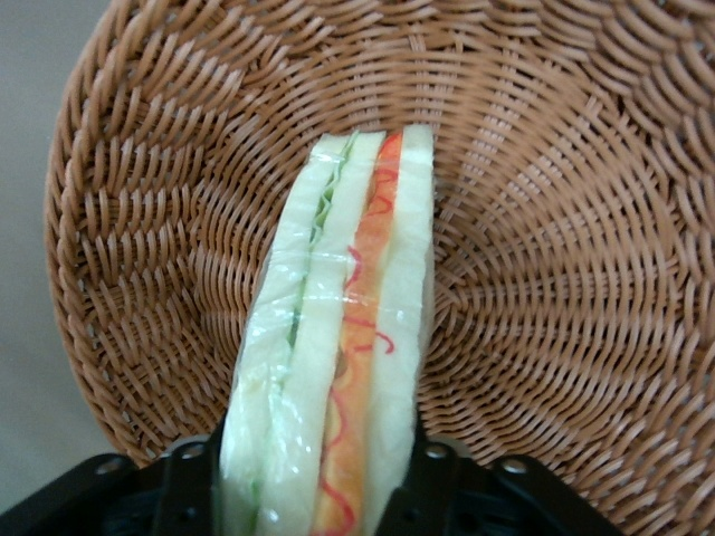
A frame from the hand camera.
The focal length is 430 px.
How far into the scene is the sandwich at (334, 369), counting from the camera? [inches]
4.5
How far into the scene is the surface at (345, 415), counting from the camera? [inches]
4.3
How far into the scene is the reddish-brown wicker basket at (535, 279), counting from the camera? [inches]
7.2
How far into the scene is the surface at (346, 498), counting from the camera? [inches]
4.0
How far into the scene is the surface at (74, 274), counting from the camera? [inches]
7.1
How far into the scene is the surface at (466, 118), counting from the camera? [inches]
6.8
